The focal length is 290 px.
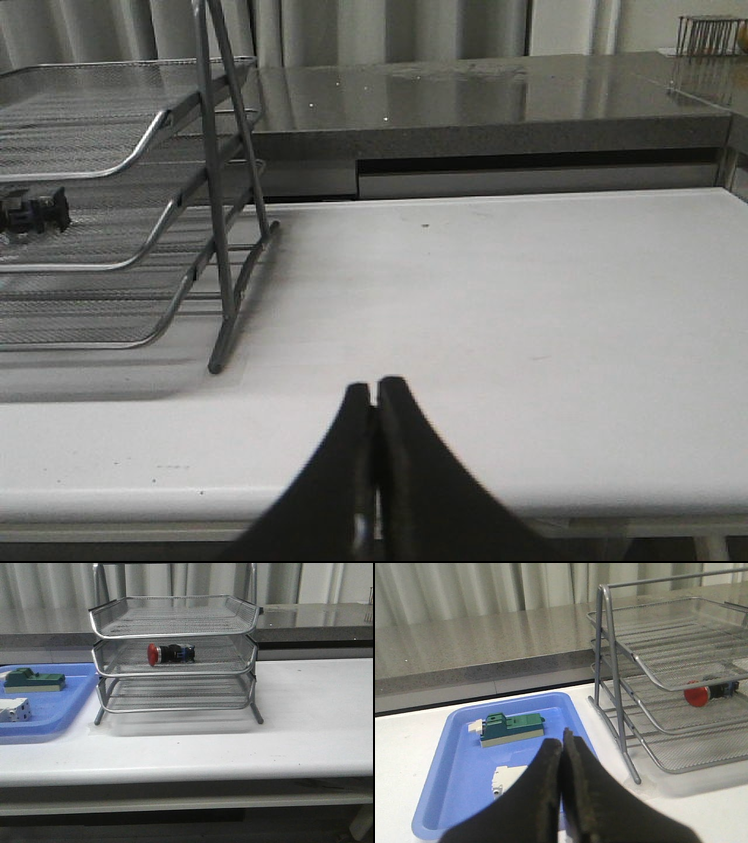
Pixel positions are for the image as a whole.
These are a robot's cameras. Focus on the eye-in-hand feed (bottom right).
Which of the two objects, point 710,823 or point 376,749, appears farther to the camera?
point 376,749

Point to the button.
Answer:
(707,692)

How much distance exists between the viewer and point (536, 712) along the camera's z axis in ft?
2.121

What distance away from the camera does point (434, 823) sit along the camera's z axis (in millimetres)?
393

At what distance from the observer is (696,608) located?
64.0 centimetres

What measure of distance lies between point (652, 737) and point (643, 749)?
28 mm

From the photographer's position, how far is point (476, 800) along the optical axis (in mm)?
435

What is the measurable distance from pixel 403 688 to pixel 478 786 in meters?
0.369

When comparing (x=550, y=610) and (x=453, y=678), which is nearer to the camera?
(x=453, y=678)

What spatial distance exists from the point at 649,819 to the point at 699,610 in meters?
0.665

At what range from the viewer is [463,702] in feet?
2.411

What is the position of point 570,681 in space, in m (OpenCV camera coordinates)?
(0.022, -0.023, 0.747)

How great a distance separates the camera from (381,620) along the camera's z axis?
3.858 ft

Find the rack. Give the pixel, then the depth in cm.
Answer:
(678, 662), 45.8 cm

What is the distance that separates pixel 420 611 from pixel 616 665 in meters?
1.034

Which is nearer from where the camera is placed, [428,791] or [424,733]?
[428,791]

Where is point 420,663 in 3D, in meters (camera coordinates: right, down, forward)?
(-0.361, -0.067, 0.733)

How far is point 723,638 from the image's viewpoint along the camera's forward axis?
512mm

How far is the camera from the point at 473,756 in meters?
0.531
